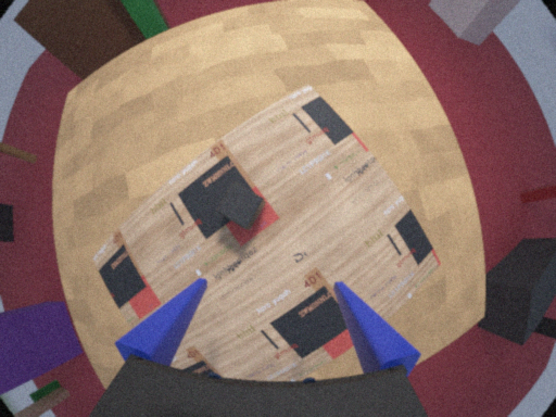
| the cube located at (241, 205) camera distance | 22.9 centimetres. |
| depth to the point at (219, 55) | 29.9 centimetres. |
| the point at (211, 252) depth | 26.4 centimetres. |
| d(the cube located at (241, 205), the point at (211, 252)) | 8.5 centimetres. |
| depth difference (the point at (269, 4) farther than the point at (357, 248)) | 5.7 centimetres. |
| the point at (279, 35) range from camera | 30.3 centimetres. |
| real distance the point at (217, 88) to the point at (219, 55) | 8.4 centimetres. |
